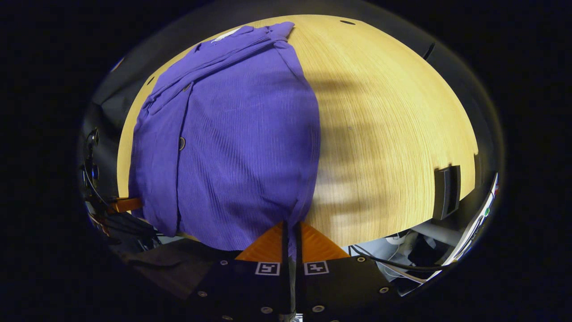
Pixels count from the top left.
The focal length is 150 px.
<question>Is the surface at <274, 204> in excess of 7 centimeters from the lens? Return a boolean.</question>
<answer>true</answer>
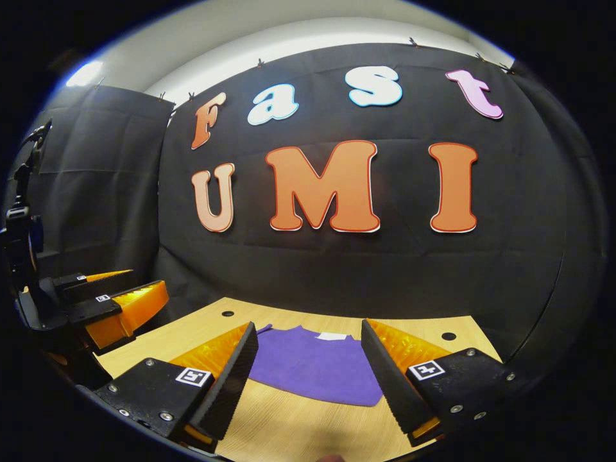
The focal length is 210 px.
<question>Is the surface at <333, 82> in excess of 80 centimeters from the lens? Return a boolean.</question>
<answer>false</answer>
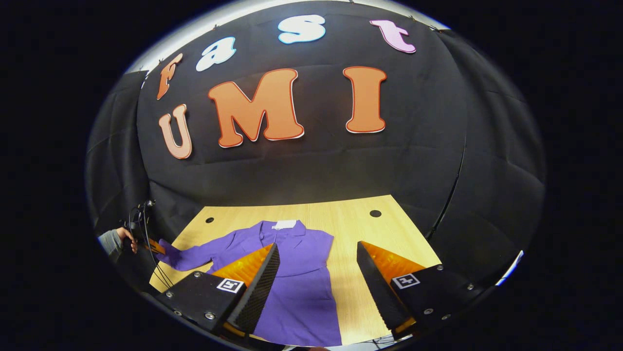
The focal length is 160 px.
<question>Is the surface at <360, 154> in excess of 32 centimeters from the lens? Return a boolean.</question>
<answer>true</answer>
